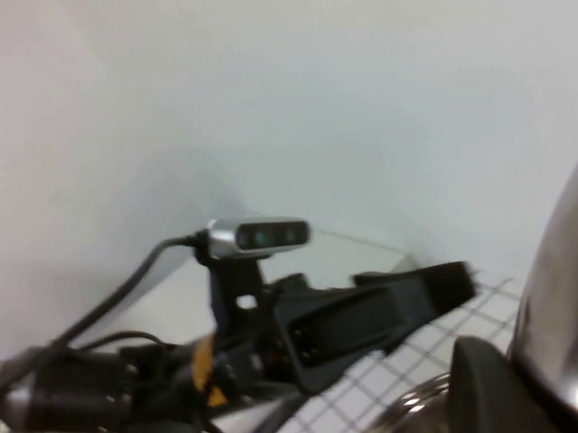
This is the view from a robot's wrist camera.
how about point (x=81, y=107), is it farther than 2 m from the camera
(Y/N)
Answer:
N
Hey, which is nearer the camera, point (x=335, y=60) or point (x=452, y=103)?
Answer:
point (x=452, y=103)
Give the depth of point (x=378, y=290) relative to the camera.
Answer:
0.271 m
I want to know how far point (x=27, y=403) is from the camera.
Answer:
0.334 m
Estimate the distance between the camera and point (x=39, y=120).
Answer:
0.972 m
